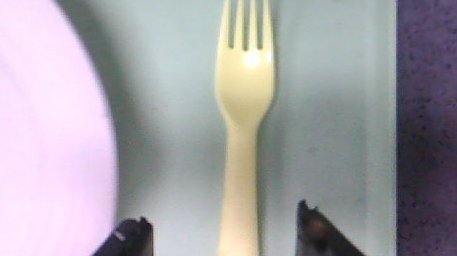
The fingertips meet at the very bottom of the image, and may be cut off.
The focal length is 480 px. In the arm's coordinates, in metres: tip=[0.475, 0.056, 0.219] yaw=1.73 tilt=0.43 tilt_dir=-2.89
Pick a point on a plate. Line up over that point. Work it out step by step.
Plate: pixel (9, 171)
Where the gripper would land: (232, 208)
Error right in the picture ≈ -0.095 m
Error up in the picture ≈ 0.018 m
Picture right, in the arm's axes = (cos(yaw), sin(yaw)) = (cos(1.73), sin(1.73)) = (-0.159, 0.987)
Picture up, in the arm's axes = (-sin(yaw), cos(yaw)) = (-0.987, -0.159)
Move = error right × picture right + error up × picture up = -0.095 × (-0.159, 0.987) + 0.018 × (-0.987, -0.159) = (-0.003, -0.097) m
Goal = tip + move = (0.475, 0.056) + (-0.003, -0.097) = (0.472, -0.041) m
Length of the move = √((-0.003)² + (-0.097)²) = 0.097 m
Lined up already (within 0.02 m)? 0.097 ≥ 0.02, so no
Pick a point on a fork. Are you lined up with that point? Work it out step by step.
Fork: pixel (245, 68)
Where the gripper would land: (232, 208)
Error right in the picture ≈ 0.008 m
Error up in the picture ≈ 0.060 m
Picture right, in the arm's axes = (cos(yaw), sin(yaw)) = (cos(1.73), sin(1.73)) = (-0.159, 0.987)
Picture up, in the arm's axes = (-sin(yaw), cos(yaw)) = (-0.987, -0.159)
Move = error right × picture right + error up × picture up = 0.008 × (-0.159, 0.987) + 0.060 × (-0.987, -0.159) = (-0.060, -0.002) m
Goal = tip + move = (0.475, 0.056) + (-0.060, -0.002) = (0.415, 0.054) m
Length of the move = √((-0.060)² + (-0.002)²) = 0.060 m
Lined up (within 0.02 m)? 0.060 ≥ 0.02, so no
